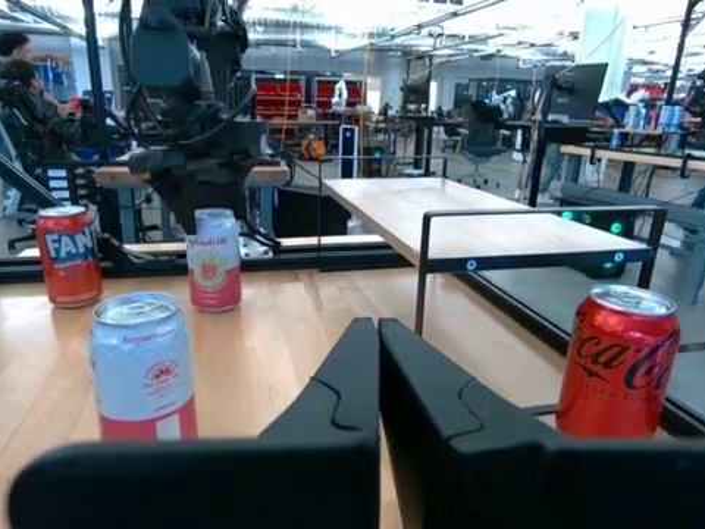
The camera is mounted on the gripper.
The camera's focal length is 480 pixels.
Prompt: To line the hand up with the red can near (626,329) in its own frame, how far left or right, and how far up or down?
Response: right 7.3 inches, then down 3.8 inches

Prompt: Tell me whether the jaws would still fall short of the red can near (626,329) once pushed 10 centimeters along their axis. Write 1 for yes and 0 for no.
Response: 1

